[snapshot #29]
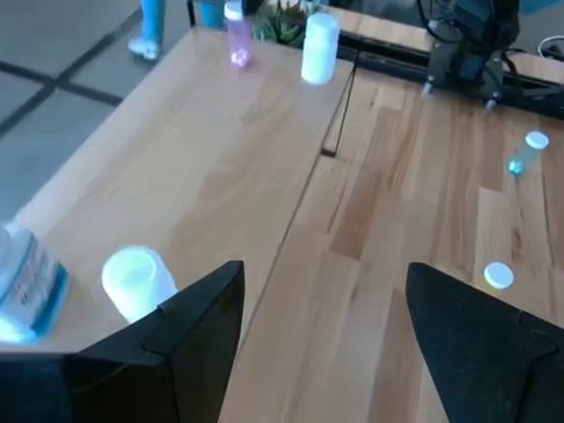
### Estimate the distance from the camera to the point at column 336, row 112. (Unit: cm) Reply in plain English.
Its depth is about 37.3 centimetres.

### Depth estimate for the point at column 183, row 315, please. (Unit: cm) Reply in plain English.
It's roughly 7.2 centimetres from the lens.

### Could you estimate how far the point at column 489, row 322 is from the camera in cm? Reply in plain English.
Maybe 6.9 centimetres.

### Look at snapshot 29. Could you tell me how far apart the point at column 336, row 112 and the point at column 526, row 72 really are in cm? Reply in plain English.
It comes to 48.6 centimetres.

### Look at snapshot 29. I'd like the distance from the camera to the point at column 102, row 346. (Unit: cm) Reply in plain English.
The point at column 102, row 346 sits about 6.2 centimetres away.

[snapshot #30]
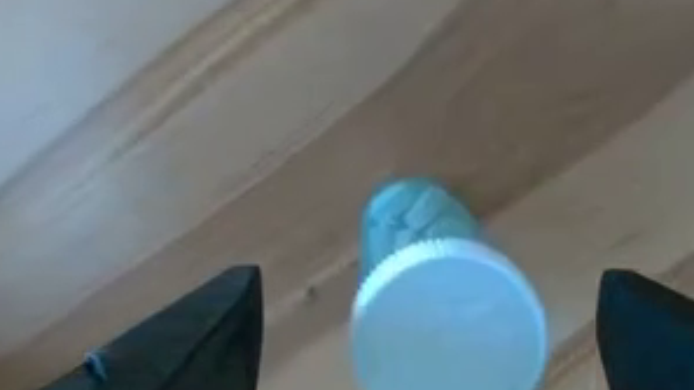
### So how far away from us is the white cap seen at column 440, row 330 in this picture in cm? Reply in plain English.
The white cap seen at column 440, row 330 sits about 9.8 centimetres away.

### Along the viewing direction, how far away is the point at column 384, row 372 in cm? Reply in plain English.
9.9 centimetres or so.

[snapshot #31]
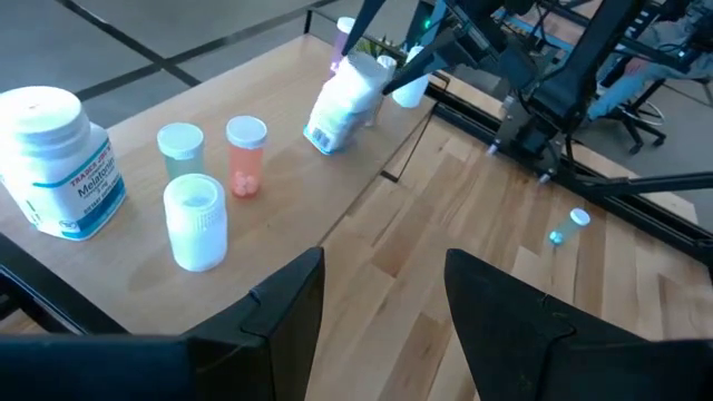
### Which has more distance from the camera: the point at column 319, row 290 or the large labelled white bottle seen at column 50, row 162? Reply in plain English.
It would be the large labelled white bottle seen at column 50, row 162.

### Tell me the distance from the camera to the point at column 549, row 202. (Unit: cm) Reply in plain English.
The depth is 62.1 centimetres.

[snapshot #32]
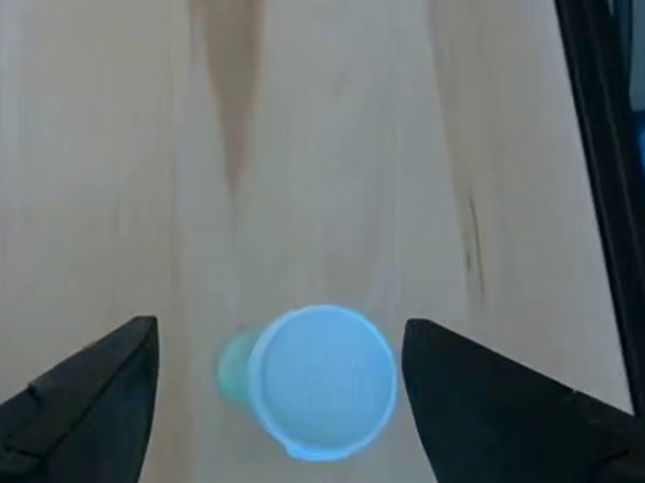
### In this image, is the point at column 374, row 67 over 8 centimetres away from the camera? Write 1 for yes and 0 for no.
1

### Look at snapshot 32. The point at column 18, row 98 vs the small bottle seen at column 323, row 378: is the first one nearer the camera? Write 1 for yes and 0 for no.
0

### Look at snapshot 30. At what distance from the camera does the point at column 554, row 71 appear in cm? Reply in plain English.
It's about 15.2 centimetres away.

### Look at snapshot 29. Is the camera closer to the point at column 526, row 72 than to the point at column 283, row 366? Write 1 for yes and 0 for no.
0

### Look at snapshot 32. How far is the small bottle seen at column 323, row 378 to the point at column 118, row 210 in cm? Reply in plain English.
About 8.7 centimetres.

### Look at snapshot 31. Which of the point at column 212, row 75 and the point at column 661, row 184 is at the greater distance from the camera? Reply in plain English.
It would be the point at column 212, row 75.

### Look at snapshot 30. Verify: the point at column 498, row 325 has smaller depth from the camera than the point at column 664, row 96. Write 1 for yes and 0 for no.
1

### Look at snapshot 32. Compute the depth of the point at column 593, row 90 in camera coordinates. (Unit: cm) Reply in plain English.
The depth is 21.1 centimetres.

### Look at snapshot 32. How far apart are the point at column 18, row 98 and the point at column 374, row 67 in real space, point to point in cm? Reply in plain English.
~11.0 centimetres

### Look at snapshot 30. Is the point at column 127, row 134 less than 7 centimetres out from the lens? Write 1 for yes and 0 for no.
0

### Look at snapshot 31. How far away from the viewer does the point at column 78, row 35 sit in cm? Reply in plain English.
I'd estimate 190.4 centimetres.

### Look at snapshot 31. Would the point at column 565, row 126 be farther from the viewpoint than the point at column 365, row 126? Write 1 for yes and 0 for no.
1

